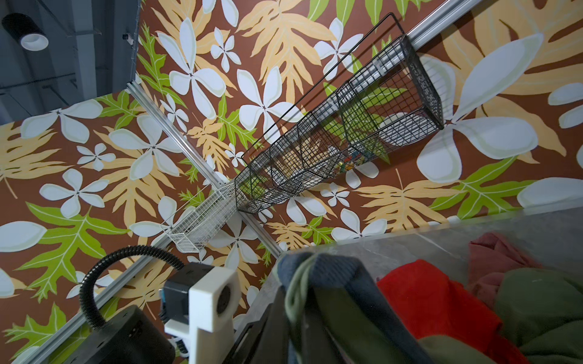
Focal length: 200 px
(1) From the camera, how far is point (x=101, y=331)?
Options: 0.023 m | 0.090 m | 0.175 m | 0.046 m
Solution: 0.175 m
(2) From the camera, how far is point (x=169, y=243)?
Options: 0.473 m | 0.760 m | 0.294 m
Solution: 0.760 m
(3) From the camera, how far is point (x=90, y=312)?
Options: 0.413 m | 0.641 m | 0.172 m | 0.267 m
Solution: 0.172 m
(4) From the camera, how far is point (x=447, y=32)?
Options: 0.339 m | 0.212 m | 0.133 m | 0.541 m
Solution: 0.339 m
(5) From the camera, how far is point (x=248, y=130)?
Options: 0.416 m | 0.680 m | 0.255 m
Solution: 0.680 m
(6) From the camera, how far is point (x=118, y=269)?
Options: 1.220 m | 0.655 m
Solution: 0.655 m
